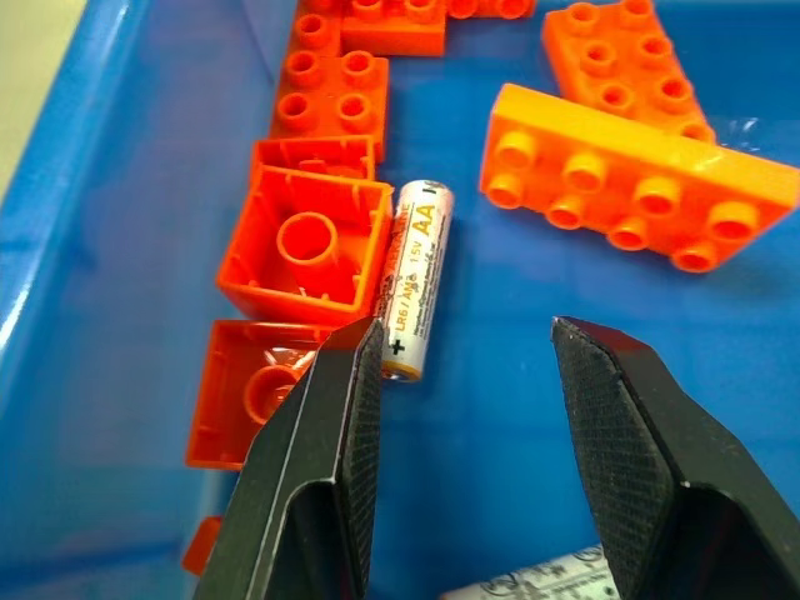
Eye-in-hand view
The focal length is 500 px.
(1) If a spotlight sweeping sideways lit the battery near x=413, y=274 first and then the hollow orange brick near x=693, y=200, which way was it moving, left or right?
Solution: right
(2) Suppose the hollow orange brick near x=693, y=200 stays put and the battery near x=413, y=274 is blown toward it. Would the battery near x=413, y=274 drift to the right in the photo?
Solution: yes
